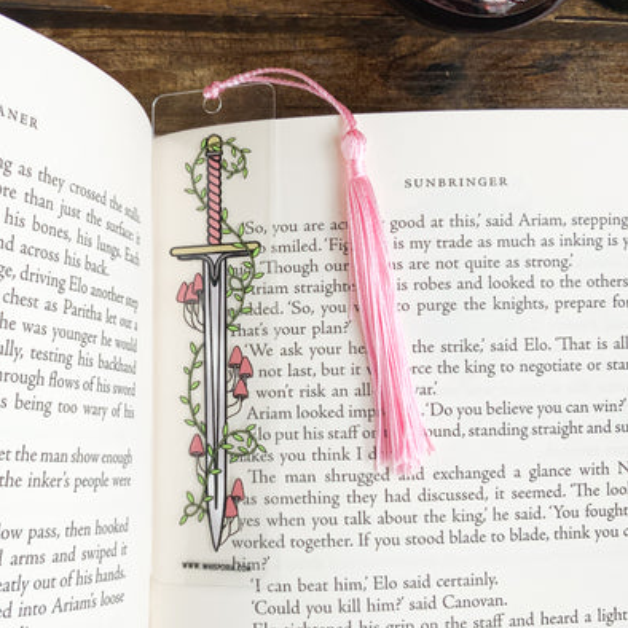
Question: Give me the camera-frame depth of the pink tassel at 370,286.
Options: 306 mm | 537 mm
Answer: 306 mm

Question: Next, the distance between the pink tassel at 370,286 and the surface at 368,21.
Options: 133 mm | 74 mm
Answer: 74 mm

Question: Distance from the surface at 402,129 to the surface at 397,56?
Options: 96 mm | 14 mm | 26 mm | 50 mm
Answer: 26 mm

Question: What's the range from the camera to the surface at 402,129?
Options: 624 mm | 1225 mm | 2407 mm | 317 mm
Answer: 317 mm

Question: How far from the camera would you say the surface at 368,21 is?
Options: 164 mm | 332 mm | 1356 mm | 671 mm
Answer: 332 mm

